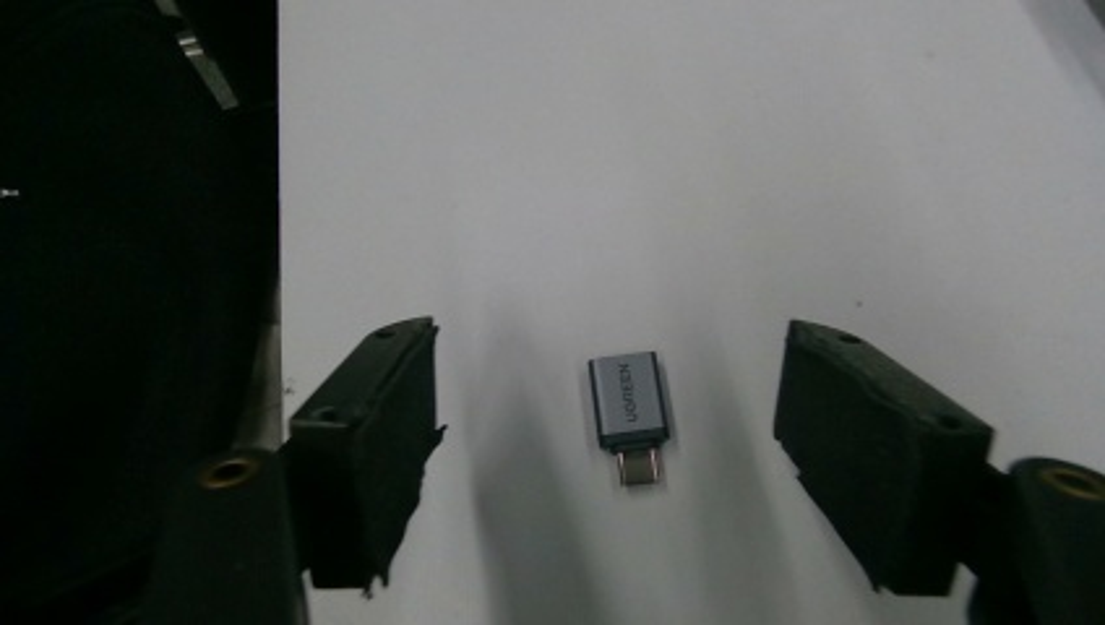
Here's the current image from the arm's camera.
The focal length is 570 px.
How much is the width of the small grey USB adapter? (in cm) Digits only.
1.4
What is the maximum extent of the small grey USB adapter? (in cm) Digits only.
2.7
